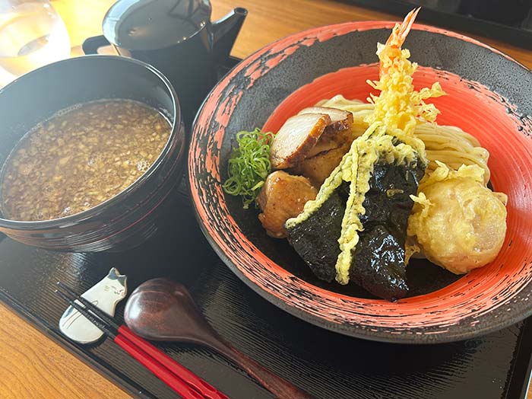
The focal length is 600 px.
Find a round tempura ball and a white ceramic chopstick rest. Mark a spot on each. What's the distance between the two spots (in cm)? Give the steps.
Round tempura ball: pixel (458, 219), depth ~ 33.6 cm
White ceramic chopstick rest: pixel (99, 299), depth ~ 36.2 cm
Offset across the image ~ 21.5 cm
Depth offset = 36.2 - 33.6 = 2.6 cm
Straight-line distance = sqrt(offset across the image**2 + depth offset**2) = sqrt(21.5**2 + 2.6**2) = 21.7 cm
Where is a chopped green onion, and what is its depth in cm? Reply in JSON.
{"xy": [248, 165], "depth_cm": 37.6}
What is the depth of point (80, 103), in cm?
40.8
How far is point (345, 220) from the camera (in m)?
0.34
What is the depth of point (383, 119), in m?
0.36
